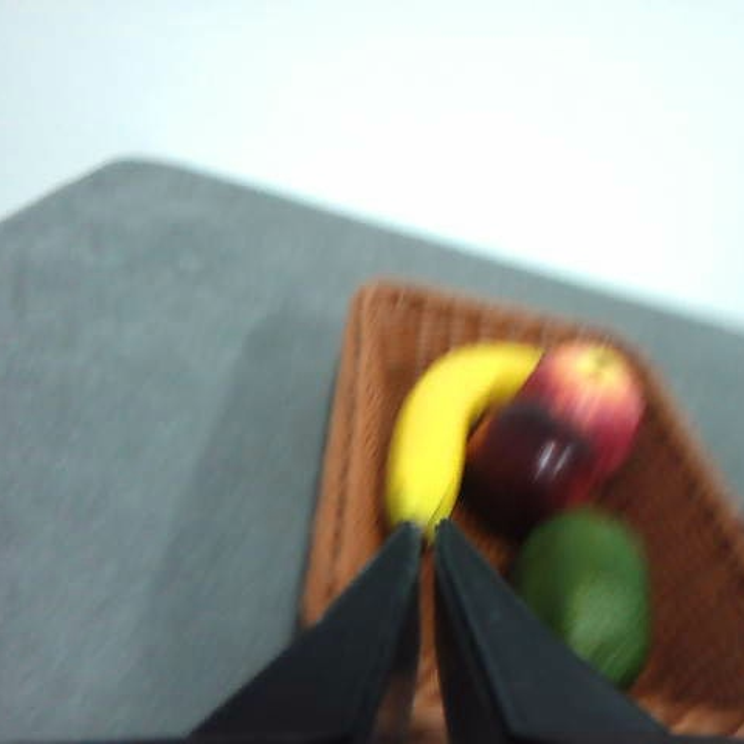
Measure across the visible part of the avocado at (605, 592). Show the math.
Physical size: about 5.8 cm
Opposite edges: (537, 529), (648, 633)
Size in pixels = sqrt((648 - 537)^2 + (633 - 529)^2) = 152 px
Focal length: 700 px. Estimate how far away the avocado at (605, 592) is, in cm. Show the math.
Depth = focal length * physical size / size in pixels = 700 * 5.8 / 152 = 26.7 cm
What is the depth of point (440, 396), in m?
0.376
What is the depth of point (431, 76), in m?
0.671
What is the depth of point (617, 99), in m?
0.678
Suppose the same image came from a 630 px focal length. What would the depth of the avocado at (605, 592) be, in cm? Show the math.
Depth = focal length * physical size / size in pixels = 630 * 5.8 / 152 = 24.0 cm
